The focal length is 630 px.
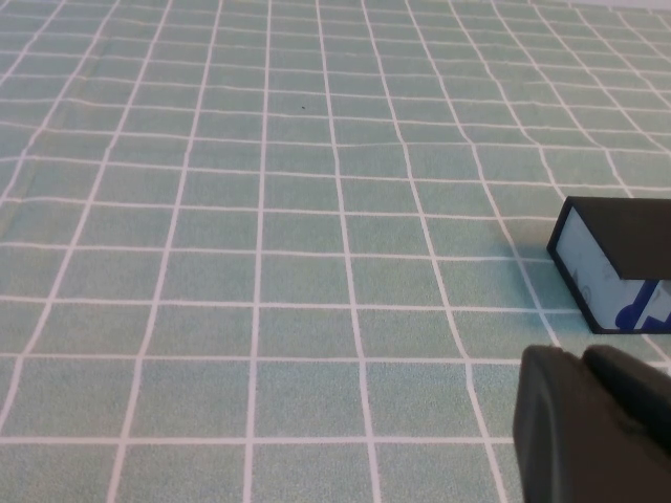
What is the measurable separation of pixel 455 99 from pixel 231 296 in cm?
28.9

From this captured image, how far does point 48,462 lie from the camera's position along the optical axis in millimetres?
242

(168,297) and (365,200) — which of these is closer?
(168,297)

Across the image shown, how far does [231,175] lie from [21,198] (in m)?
0.12

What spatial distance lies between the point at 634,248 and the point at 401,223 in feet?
0.41

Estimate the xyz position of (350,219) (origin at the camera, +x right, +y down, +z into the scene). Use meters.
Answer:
(0.011, -0.024, 0.376)

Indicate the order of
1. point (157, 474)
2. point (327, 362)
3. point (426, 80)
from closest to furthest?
point (157, 474) < point (327, 362) < point (426, 80)

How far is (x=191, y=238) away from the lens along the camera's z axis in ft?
1.15

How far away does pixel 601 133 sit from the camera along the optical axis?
485 mm

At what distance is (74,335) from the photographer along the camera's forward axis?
0.29 metres

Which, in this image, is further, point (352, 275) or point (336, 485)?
point (352, 275)

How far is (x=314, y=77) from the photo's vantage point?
1.725 ft

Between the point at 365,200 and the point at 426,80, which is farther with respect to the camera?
the point at 426,80

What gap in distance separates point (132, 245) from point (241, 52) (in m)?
0.27

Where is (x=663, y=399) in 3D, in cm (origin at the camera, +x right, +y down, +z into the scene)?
(4.5, 1.9, 8.8)

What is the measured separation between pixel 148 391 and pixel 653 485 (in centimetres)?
23.6

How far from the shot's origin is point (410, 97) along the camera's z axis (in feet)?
1.67

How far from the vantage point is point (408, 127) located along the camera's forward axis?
0.47 meters

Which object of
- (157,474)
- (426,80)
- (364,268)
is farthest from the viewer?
(426,80)

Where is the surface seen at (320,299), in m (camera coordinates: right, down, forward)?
(-0.006, 0.020, 0.321)

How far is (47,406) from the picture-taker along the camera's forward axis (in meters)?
0.26

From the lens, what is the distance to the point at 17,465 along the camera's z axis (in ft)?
0.79

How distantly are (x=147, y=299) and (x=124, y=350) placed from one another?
0.110 ft
